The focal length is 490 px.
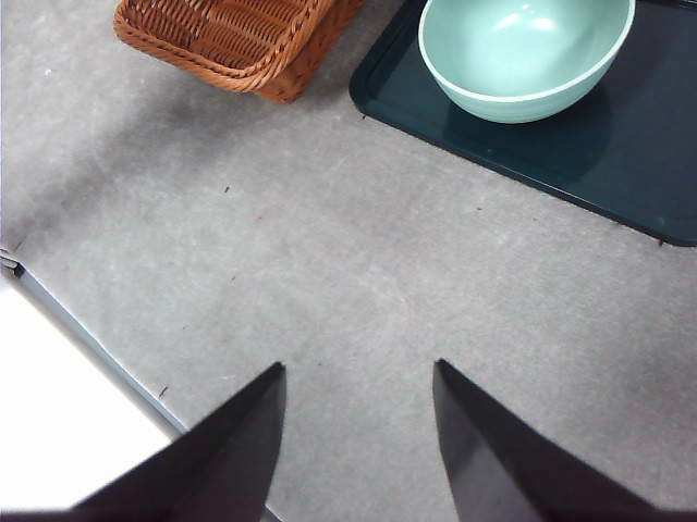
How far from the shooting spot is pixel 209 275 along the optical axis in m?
0.364

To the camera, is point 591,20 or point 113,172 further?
point 113,172

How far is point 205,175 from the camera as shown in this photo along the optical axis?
0.401 metres

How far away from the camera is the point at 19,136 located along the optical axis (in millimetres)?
494

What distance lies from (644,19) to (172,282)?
1.241 feet

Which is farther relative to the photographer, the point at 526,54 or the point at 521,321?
the point at 526,54

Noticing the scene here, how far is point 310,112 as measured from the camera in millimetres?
389

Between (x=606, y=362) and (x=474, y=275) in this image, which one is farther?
(x=474, y=275)

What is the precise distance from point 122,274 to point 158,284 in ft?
0.124

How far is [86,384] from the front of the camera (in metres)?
0.368

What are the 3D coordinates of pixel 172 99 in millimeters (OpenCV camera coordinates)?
(-166, -144, 443)

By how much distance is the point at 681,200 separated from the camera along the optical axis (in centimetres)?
27.8

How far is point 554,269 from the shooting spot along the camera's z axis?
0.290 m

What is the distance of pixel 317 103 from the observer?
1.281 ft

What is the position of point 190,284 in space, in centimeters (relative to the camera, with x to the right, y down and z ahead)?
(-12.5, 1.9, 36.7)

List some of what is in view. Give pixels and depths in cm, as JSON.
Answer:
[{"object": "grey table", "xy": [382, 273], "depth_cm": 32.2}]

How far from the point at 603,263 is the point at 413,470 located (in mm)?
160

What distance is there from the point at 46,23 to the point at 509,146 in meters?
0.540
